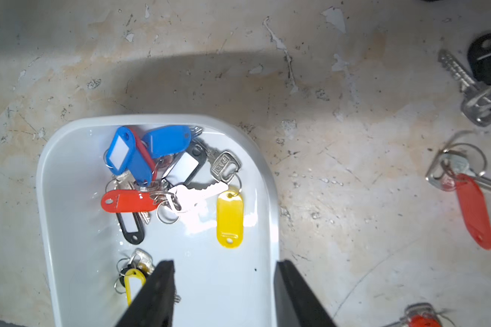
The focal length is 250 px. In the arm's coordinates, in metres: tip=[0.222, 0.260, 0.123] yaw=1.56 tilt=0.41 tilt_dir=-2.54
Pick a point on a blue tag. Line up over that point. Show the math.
Blue tag: pixel (167, 139)
Going straight down, the gripper lands at: (249, 180)
Offset right in the image ≈ -0.067 m
Offset up in the image ≈ 0.031 m
Image right, in the arm's axes = (cos(yaw), sin(yaw)) = (cos(1.56), sin(1.56)) = (0.011, 1.000)
Image up, in the arm's axes = (-sin(yaw), cos(yaw)) = (-1.000, 0.011)
Move = offset right * image right + offset up * image up = -0.067 * (0.011, 1.000) + 0.031 * (-1.000, 0.011) = (-0.032, -0.067) m
Target = tip + move = (0.222, 0.260) + (-0.032, -0.067) = (0.190, 0.193) m
Distance to move = sqrt((-0.032)^2 + (-0.067)^2) = 0.074 m
Lined up before the move (within 0.02 m)? 0.074 >= 0.02, so no
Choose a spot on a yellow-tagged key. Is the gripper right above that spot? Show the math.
Yellow-tagged key: pixel (229, 203)
Going straight down, the gripper lands at: (249, 180)
Offset right in the image ≈ -0.016 m
Offset up in the image ≈ -0.018 m
Image right, in the arm's axes = (cos(yaw), sin(yaw)) = (cos(1.56), sin(1.56)) = (0.011, 1.000)
Image up, in the arm's axes = (-sin(yaw), cos(yaw)) = (-1.000, 0.011)
Move = offset right * image right + offset up * image up = -0.016 * (0.011, 1.000) + (-0.018) * (-1.000, 0.011) = (0.018, -0.016) m
Target = tip + move = (0.222, 0.260) + (0.018, -0.016) = (0.240, 0.244) m
Distance to move = sqrt(0.018^2 + (-0.016)^2) = 0.024 m
Lined up (within 0.02 m)? 0.024 >= 0.02, so no
